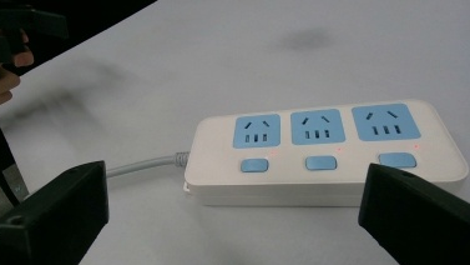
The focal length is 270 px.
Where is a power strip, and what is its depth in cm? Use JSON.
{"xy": [328, 153], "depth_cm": 17.4}
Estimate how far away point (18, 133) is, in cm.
36.7
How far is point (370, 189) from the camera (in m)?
0.087
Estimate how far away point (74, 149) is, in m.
0.306
